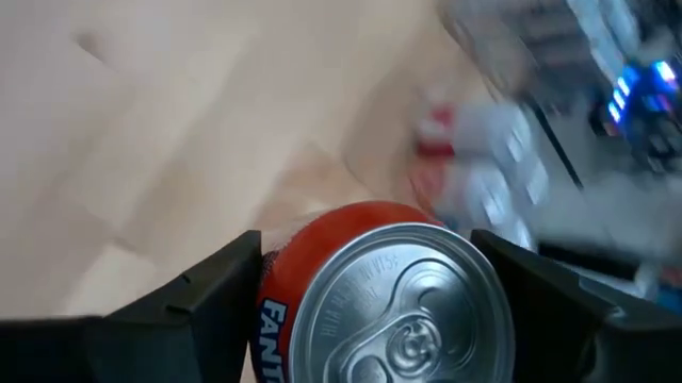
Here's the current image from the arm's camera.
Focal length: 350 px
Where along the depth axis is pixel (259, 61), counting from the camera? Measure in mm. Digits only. 320
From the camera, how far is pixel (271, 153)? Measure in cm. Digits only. 33.8
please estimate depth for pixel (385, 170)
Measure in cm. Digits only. 42.4
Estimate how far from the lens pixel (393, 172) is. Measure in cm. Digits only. 43.2
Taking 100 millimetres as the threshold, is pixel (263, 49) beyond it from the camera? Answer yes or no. Yes
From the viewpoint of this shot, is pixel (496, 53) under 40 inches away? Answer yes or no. Yes
